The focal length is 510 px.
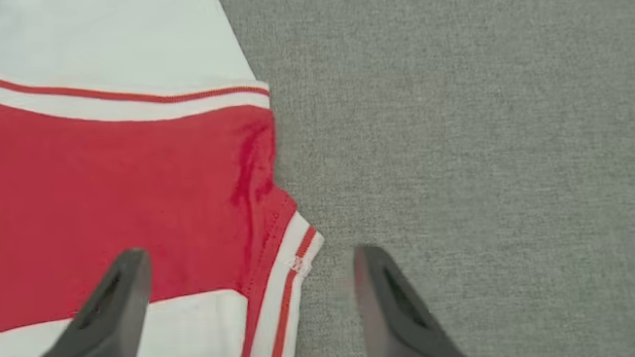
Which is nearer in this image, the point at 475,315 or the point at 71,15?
the point at 475,315

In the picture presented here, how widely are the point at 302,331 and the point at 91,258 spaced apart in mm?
89

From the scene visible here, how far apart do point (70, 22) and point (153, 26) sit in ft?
0.14

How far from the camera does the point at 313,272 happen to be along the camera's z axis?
7.83 inches

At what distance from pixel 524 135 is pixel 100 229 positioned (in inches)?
7.17

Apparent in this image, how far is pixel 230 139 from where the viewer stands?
211mm

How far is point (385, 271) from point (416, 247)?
112 mm

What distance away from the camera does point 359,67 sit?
242mm

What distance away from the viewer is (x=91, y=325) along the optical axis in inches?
3.01

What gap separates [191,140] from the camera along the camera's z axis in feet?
0.70

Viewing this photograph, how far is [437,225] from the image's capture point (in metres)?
0.21

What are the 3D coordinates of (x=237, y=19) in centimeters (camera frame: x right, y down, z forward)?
(-4.0, -7.8, 25.2)

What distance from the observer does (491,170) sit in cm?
22.4

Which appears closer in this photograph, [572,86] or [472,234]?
[472,234]

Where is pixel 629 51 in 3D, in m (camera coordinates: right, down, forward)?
(0.139, -0.057, 0.257)

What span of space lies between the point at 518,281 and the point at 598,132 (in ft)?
0.26

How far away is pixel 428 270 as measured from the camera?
0.20 metres

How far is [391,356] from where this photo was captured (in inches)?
3.31

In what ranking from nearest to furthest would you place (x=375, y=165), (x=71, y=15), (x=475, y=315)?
(x=475, y=315) < (x=375, y=165) < (x=71, y=15)

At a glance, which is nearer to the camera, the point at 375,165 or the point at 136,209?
the point at 136,209

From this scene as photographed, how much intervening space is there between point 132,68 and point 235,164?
0.243 feet

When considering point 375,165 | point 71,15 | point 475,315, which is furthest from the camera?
point 71,15

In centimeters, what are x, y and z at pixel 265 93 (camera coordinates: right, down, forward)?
(-2.3, -3.8, 22.7)
